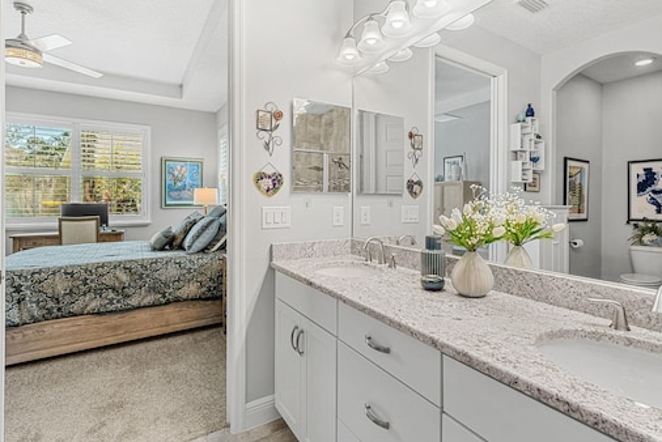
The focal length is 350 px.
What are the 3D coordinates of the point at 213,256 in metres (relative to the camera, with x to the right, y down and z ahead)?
(-1.08, 0.32, 3.42)

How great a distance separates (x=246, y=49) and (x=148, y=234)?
471cm

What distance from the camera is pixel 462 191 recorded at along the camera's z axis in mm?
1539

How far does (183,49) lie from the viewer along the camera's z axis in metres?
3.89

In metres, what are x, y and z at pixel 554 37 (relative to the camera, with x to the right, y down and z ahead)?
(0.78, -0.65, 1.15)

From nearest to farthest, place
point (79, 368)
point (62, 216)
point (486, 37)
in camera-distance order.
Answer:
point (486, 37) → point (79, 368) → point (62, 216)

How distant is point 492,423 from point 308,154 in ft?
5.37

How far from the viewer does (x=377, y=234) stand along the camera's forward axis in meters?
2.12

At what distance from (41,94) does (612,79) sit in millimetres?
6376

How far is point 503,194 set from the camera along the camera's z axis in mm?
1339

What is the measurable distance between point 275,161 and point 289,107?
32cm

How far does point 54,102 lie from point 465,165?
5.84m

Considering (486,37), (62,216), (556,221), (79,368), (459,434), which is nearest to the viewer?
(459,434)

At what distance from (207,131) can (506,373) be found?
20.1 feet

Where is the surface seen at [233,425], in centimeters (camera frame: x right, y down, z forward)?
(-49, 105, 193)

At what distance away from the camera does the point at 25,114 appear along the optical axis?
4.92 metres

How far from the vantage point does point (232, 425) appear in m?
1.94

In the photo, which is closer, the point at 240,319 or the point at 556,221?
the point at 556,221

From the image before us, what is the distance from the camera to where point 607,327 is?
922mm

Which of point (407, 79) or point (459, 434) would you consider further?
point (407, 79)

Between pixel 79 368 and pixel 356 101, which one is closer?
pixel 356 101

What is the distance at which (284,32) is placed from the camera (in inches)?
76.7

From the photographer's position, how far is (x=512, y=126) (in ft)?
4.28
